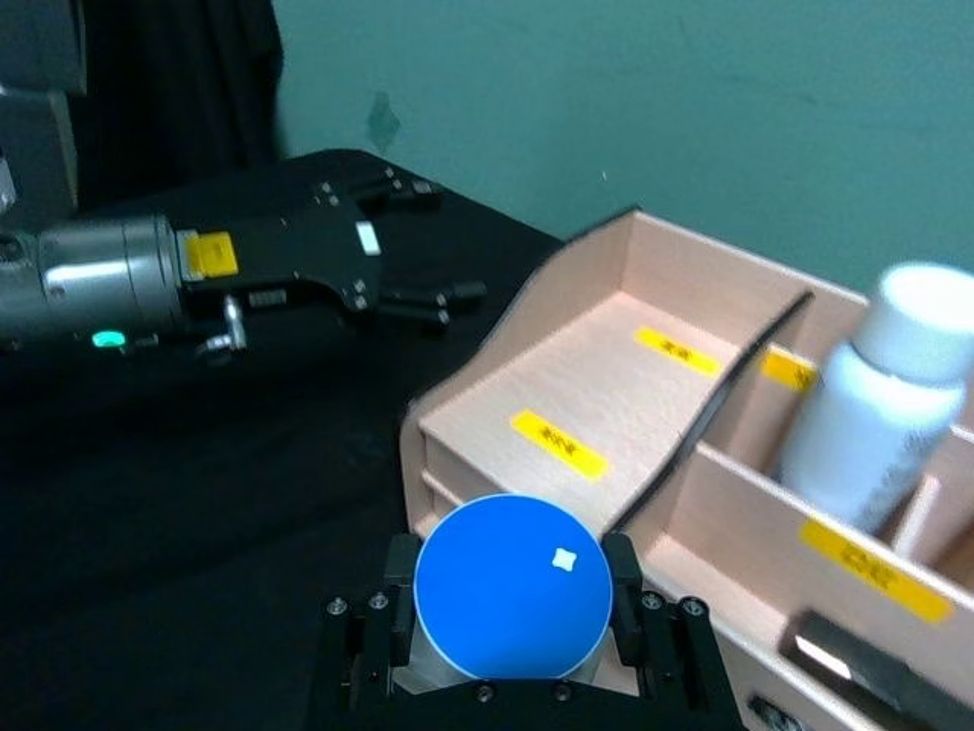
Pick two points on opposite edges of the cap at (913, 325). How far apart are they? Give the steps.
True size: about 4.1 cm
Opposite edges: (913, 262), (913, 381)
Size in pixels = 381 - 262 = 119 px
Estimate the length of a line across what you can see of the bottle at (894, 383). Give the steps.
True size: about 9.6 cm
Opposite edges: (819, 507), (963, 272)
Size in pixels = sqrt((963 - 819)^2 + (507 - 272)^2) = 276 px
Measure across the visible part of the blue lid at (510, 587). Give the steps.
True size: about 4.6 cm
Opposite edges: (414, 587), (611, 587)
Size in pixels = 611 - 414 = 197 px
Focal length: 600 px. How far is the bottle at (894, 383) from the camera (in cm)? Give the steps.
Depth = focal length * true size / size in pixels = 600 * 9.6 / 276 = 20.9 cm
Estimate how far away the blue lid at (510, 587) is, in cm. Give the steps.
Depth = focal length * true size / size in pixels = 600 * 4.6 / 197 = 14.0 cm
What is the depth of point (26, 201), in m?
0.219
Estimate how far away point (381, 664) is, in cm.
12.1
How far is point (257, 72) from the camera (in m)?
0.857
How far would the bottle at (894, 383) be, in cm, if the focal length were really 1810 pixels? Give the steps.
Depth = focal length * true size / size in pixels = 1810 * 9.6 / 276 = 63.0 cm
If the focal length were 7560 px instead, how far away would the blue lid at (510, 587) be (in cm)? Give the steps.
Depth = focal length * true size / size in pixels = 7560 * 4.6 / 197 = 176.5 cm
